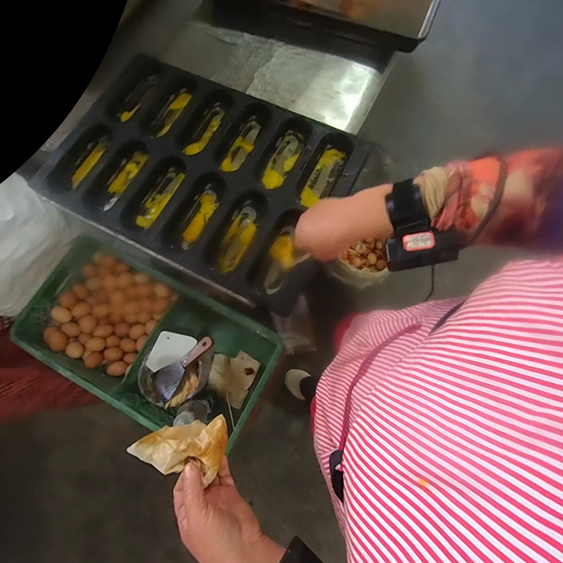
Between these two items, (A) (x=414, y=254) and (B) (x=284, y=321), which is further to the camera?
(B) (x=284, y=321)

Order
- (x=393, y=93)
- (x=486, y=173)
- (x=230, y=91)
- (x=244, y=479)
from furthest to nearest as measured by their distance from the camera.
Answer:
1. (x=393, y=93)
2. (x=244, y=479)
3. (x=230, y=91)
4. (x=486, y=173)

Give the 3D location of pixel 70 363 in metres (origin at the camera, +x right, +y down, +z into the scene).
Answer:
(-0.560, 0.217, 0.756)

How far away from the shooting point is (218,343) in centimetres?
90.1

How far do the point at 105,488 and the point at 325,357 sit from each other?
109.7cm

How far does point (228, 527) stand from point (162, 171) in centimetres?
60.8

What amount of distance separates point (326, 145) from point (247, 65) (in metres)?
0.306

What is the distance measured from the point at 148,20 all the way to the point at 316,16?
70.0 centimetres

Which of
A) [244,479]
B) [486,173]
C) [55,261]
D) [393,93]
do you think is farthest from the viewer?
[393,93]

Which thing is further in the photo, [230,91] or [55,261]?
[55,261]

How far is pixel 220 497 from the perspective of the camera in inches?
13.89

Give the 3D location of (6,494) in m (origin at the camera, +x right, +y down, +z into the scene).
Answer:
(-1.257, 0.976, 1.305)

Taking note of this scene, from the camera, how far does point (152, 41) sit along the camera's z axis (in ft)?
3.302

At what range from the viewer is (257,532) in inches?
12.21

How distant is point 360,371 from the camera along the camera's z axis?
0.368 m

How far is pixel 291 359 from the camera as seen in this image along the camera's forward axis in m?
1.236

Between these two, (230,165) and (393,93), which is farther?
(393,93)

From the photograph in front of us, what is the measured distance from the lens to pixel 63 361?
744 mm

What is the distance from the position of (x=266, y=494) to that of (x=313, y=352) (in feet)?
1.837

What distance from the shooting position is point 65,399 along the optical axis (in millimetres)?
901

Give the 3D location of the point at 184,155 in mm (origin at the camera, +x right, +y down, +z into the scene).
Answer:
(-206, -266, 606)

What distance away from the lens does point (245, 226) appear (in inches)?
23.22

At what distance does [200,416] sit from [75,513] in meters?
0.979
